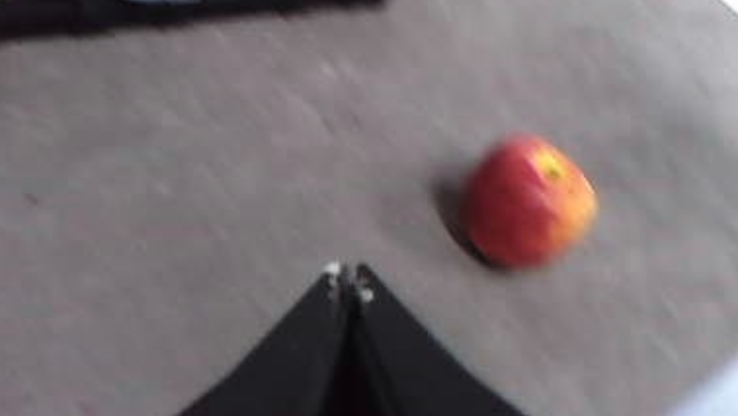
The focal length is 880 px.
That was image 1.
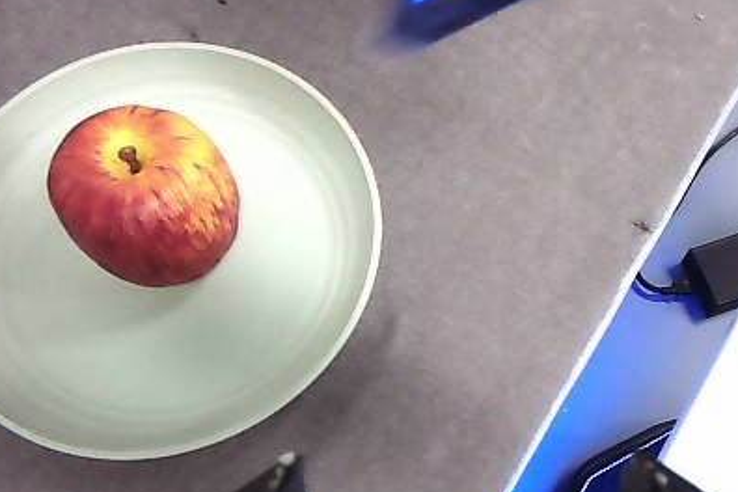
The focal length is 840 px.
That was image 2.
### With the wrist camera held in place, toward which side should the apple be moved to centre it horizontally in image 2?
right

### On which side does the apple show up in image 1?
right

